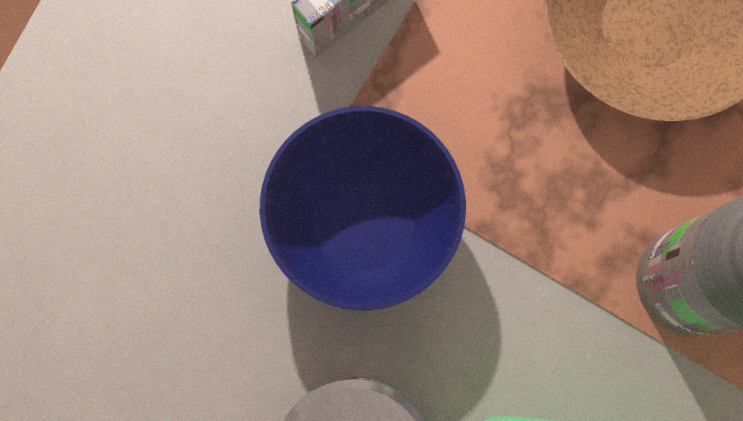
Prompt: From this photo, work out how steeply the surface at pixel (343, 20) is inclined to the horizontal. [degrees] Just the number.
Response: 90

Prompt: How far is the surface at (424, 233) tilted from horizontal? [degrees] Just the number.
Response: 44

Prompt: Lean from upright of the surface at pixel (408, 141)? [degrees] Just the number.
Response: 20

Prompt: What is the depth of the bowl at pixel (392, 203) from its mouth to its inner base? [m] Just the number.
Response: 0.050

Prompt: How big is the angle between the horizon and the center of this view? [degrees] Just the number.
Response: 81

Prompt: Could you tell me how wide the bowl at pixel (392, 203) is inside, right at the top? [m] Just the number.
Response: 0.101

